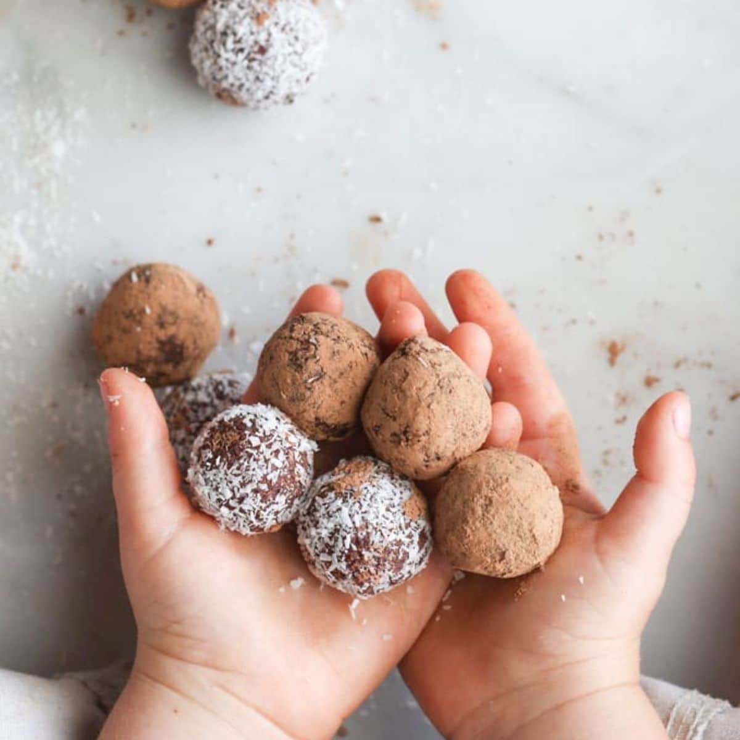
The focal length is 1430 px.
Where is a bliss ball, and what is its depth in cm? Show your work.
Pixel: (364, 528)
Edge pixels: (345, 460), (383, 592)
Size in the image = √((383 − 345)² + (592 − 460)²) = 137 px
True size ≈ 2.7 cm
Depth = focal length × true size / size in the image = 1430 × 2.7 / 137 = 28.2 cm
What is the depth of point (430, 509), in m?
0.291
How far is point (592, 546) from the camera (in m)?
0.285
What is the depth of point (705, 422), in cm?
35.9
